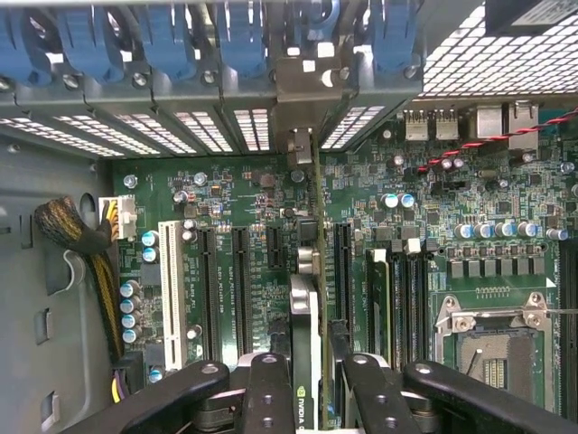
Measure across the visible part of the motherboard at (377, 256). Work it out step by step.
True span ~ 26.5 cm
Edges: (136, 238), (559, 270)
Span in pixels = sqrt((559 - 136)**2 + (270 - 238)**2) = 424 px
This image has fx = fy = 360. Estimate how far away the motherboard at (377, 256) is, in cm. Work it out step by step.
Distance = focal length * true span / span in pixels = 360 * 26.5 / 424 = 22.5 cm
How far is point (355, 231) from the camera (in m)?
0.219
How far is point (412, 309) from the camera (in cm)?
21.9
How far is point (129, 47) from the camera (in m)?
0.102
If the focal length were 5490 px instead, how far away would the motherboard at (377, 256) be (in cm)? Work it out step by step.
Distance = focal length * true span / span in pixels = 5490 * 26.5 / 424 = 343.1 cm
